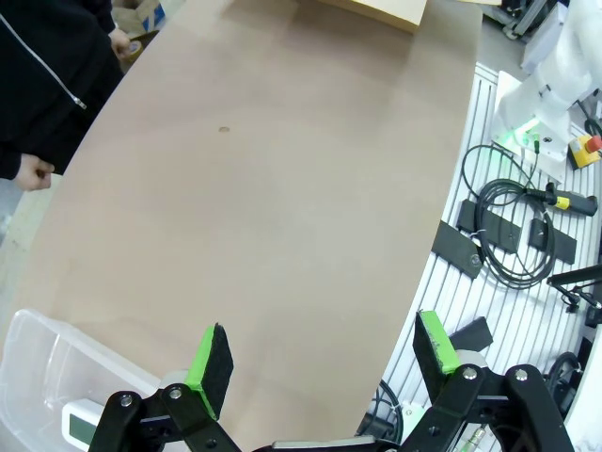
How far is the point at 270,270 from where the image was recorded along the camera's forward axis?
0.460m

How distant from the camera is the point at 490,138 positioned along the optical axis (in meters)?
0.684

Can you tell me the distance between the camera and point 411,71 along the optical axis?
0.540 meters

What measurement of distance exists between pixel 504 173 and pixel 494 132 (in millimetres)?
102

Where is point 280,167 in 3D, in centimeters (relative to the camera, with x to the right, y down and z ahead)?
(-2.8, -9.0, 49.2)

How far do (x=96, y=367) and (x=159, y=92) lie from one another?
458 millimetres

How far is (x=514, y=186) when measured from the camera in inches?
25.60

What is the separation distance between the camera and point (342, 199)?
1.590 ft

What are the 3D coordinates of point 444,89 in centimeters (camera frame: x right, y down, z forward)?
(25.7, -24.7, 53.5)

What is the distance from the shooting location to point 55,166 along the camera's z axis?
63.9 cm

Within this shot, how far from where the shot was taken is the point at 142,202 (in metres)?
0.475

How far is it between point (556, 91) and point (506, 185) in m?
0.241

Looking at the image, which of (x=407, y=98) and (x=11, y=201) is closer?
(x=407, y=98)

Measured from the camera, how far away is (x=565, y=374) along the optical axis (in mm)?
536

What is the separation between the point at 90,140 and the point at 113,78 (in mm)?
253

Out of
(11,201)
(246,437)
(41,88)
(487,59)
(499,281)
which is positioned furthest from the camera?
(487,59)

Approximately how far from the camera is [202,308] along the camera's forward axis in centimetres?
44.5

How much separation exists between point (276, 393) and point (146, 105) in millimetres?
494

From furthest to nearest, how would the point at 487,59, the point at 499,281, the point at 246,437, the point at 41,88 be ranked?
the point at 487,59, the point at 499,281, the point at 41,88, the point at 246,437

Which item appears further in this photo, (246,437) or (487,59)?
(487,59)

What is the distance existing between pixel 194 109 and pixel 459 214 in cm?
52.8

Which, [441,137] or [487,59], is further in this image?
[487,59]

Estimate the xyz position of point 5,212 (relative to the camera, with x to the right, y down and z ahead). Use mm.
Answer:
(-1486, -83, 1248)
